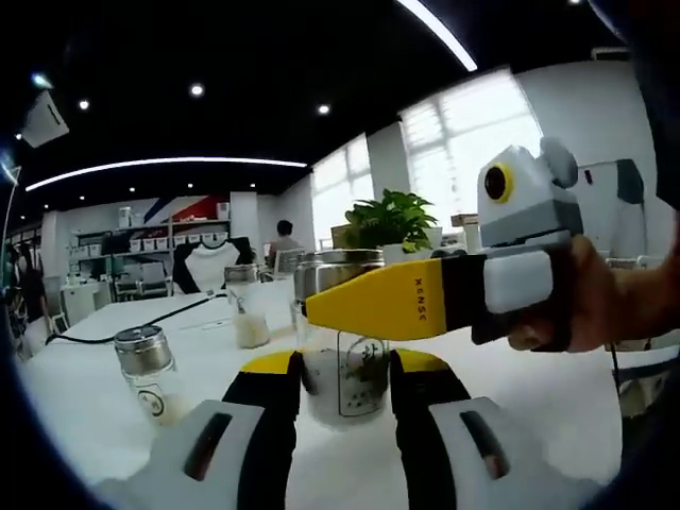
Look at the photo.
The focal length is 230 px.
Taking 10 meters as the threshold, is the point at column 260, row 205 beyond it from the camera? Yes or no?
No.
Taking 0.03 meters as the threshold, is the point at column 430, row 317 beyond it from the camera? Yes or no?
Yes.
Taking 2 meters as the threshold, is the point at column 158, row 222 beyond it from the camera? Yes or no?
Yes.
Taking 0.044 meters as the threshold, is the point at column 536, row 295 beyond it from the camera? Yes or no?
Yes.
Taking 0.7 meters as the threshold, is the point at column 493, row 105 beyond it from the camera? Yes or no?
Yes.
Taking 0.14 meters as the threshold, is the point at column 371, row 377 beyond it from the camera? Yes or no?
No.
